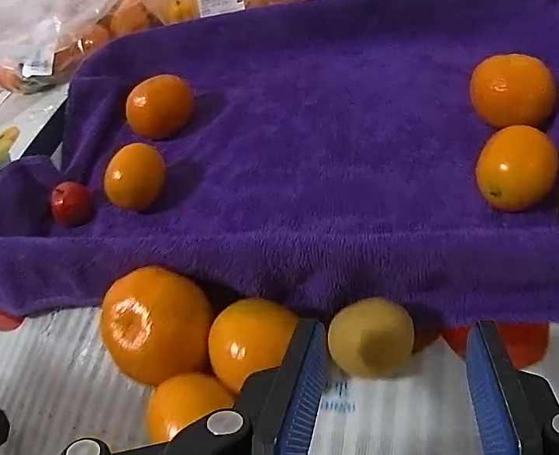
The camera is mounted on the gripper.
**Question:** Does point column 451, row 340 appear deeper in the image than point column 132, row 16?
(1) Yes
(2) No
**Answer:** 2

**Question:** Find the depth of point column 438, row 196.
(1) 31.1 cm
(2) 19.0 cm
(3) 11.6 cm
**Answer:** 2

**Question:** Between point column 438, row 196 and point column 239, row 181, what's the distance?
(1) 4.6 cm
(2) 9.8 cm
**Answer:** 2

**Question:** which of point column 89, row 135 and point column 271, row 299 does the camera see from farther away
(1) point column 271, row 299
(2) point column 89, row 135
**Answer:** 2

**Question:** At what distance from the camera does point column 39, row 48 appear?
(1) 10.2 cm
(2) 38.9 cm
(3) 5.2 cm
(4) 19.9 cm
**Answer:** 2

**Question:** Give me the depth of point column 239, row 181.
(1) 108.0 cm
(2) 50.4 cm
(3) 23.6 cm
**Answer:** 3

